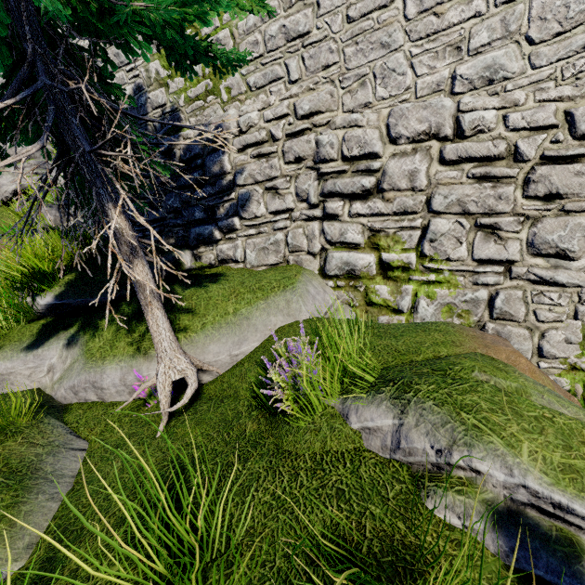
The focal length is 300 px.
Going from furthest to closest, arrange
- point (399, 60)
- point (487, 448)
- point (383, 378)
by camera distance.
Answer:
point (399, 60), point (383, 378), point (487, 448)

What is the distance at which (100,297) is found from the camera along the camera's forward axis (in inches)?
212

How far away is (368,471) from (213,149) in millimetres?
6088

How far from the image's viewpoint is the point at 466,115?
420 centimetres

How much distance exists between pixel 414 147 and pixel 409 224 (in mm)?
1138

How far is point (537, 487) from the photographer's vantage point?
1.51 metres

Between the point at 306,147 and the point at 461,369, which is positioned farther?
the point at 306,147

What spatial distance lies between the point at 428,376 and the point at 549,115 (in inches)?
163

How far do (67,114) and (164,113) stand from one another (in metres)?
4.36

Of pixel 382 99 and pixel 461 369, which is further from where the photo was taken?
pixel 382 99

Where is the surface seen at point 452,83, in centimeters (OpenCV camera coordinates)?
(239, -313, 444)

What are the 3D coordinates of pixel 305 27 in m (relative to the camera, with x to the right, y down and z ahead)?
(0.23, -4.44, 4.99)

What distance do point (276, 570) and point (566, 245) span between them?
500 centimetres

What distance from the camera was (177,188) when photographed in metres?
6.53

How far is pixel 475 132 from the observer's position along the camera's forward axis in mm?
4189

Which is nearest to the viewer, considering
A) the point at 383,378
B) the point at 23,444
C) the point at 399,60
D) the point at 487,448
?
the point at 487,448

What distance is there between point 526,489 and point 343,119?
17.4ft

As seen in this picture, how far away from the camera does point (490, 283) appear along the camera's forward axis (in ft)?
14.5

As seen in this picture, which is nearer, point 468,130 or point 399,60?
point 468,130

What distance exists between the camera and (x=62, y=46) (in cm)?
304

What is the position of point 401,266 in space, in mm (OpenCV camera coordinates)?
(1800, -422, 4893)

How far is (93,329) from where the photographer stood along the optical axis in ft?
15.9

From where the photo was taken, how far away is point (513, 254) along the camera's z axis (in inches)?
168
